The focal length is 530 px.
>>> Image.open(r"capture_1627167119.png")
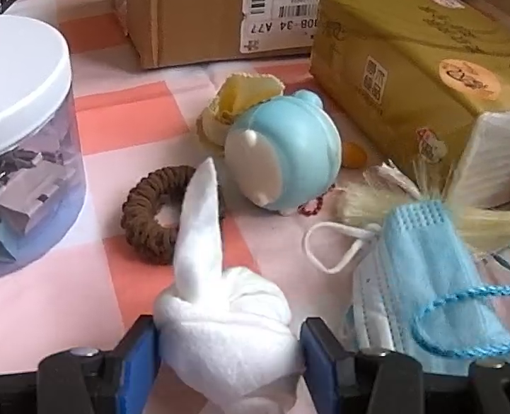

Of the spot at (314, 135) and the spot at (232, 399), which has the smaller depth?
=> the spot at (232, 399)
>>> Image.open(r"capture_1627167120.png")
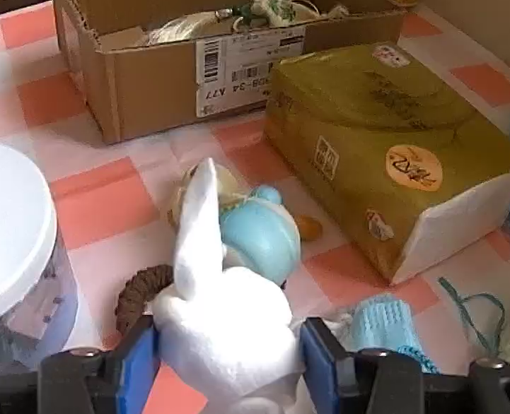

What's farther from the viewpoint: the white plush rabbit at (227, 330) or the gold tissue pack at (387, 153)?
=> the gold tissue pack
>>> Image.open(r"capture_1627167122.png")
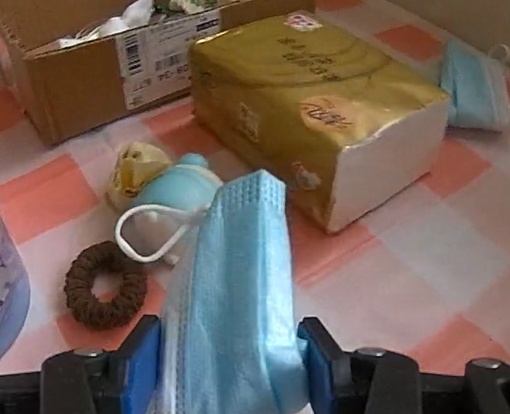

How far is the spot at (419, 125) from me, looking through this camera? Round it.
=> approx. 28cm
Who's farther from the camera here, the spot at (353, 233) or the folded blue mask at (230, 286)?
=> the spot at (353, 233)
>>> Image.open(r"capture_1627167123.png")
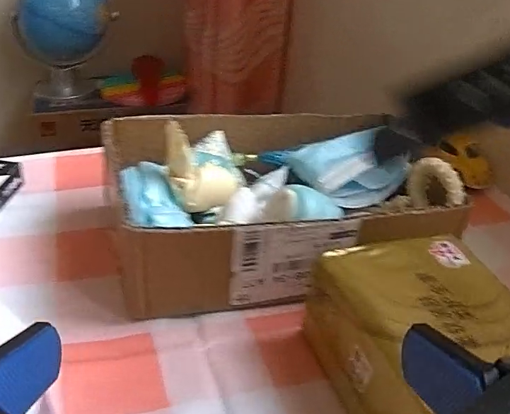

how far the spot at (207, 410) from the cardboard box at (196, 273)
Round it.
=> approx. 8cm
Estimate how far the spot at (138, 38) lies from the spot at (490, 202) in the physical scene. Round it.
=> approx. 99cm
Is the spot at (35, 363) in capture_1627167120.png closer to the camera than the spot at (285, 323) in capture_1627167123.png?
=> yes
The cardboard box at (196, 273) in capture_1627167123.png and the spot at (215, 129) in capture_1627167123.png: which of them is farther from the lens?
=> the spot at (215, 129) in capture_1627167123.png
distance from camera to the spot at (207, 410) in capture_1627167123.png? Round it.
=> approx. 25cm
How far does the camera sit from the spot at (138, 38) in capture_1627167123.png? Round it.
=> approx. 122cm
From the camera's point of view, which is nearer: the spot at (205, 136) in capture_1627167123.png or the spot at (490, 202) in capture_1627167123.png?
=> the spot at (205, 136) in capture_1627167123.png
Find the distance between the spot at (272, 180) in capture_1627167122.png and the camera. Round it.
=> approx. 15cm
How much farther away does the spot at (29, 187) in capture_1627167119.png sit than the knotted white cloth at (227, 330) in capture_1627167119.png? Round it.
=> approx. 5cm
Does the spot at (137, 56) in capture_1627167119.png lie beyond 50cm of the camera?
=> no
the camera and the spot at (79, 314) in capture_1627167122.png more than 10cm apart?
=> yes
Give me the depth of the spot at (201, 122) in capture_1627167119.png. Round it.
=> approx. 25cm
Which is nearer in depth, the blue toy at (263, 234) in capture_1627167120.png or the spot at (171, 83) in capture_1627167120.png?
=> the blue toy at (263, 234) in capture_1627167120.png
